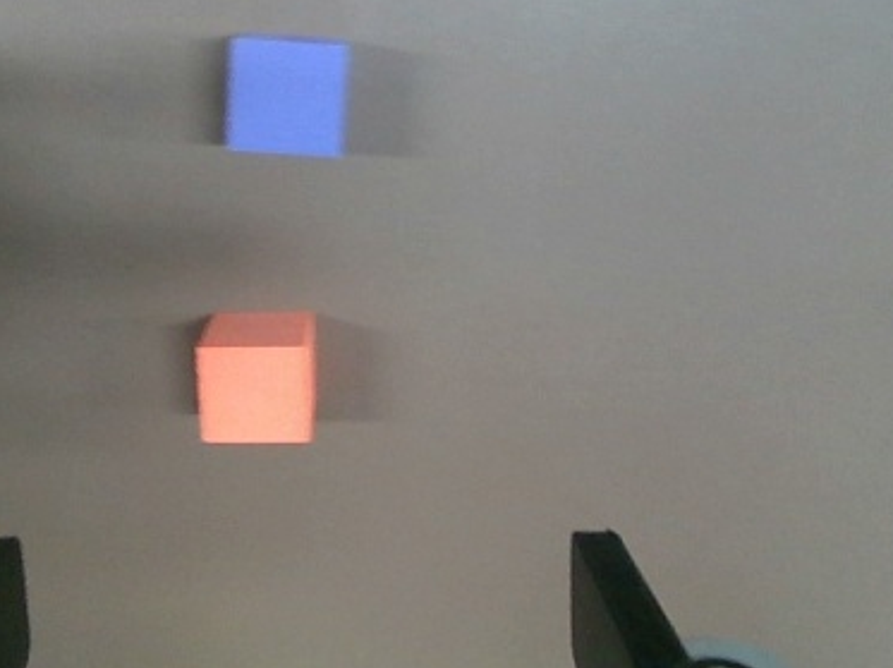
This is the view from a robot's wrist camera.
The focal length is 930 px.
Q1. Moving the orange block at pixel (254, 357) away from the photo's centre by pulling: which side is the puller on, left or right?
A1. left

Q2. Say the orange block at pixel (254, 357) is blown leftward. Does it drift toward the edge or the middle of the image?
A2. the edge

